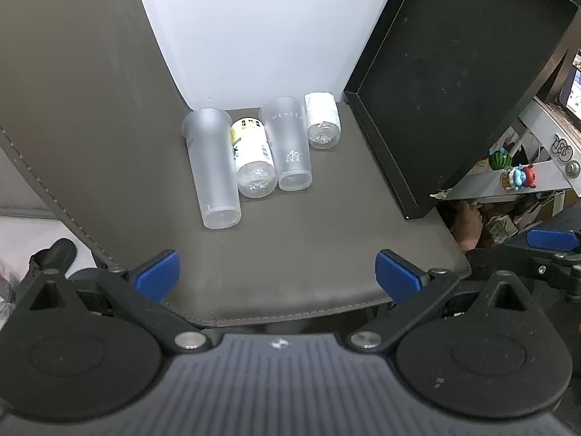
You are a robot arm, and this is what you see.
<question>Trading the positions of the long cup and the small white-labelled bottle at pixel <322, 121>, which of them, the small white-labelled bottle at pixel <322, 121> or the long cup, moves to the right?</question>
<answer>the long cup</answer>
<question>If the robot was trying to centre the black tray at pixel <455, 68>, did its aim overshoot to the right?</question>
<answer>no</answer>
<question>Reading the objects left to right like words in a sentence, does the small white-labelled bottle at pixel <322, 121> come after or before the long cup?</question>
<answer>after</answer>
